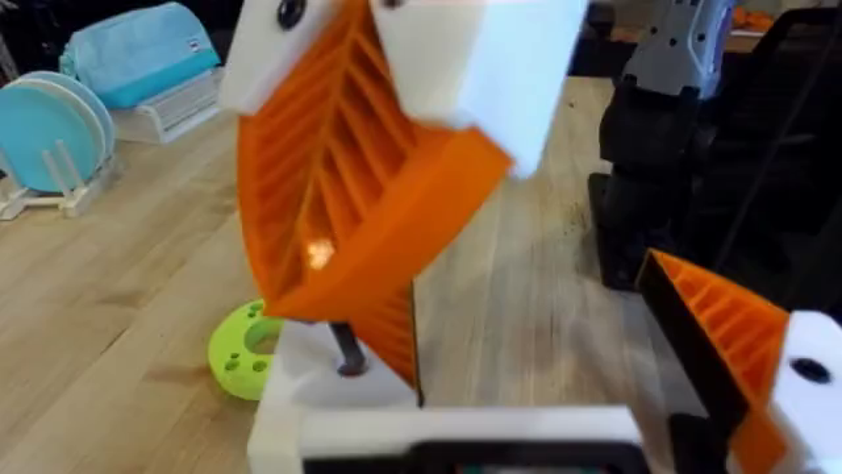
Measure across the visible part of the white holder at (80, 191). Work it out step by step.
True size ~ 7.4 cm
Edge pixels: (58, 140), (61, 209)
Size in pixels = sqrt((61 - 58)**2 + (209 - 140)**2) = 69 px
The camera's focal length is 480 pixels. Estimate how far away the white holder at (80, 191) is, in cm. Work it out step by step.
Distance from the camera = focal length * true size / size in pixels = 480 * 7.4 / 69 = 51.5 cm
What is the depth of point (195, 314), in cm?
39.7
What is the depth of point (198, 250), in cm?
46.7
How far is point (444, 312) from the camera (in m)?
0.398
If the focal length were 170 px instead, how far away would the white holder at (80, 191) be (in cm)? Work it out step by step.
Distance from the camera = focal length * true size / size in pixels = 170 * 7.4 / 69 = 18.2 cm
